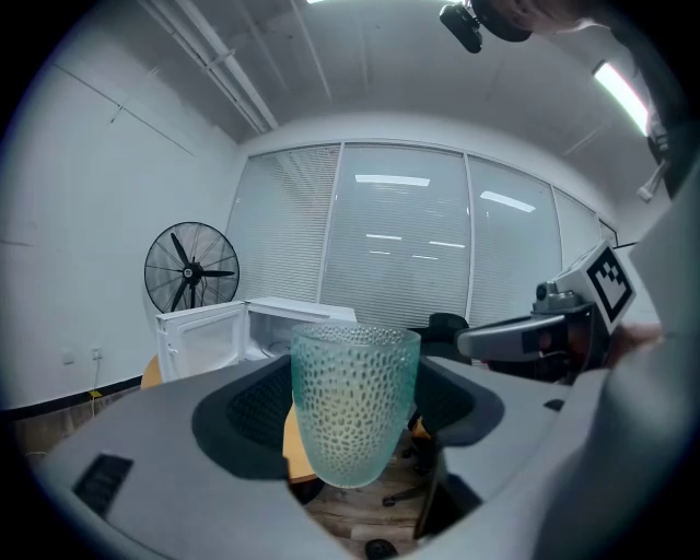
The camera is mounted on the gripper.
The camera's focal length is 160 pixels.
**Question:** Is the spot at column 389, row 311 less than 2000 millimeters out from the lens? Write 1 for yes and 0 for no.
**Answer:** 1

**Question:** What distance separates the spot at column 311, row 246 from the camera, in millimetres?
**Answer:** 1230 millimeters

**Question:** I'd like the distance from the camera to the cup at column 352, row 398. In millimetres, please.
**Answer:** 59 millimeters

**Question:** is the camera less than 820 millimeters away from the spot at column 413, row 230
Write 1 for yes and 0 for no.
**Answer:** 0

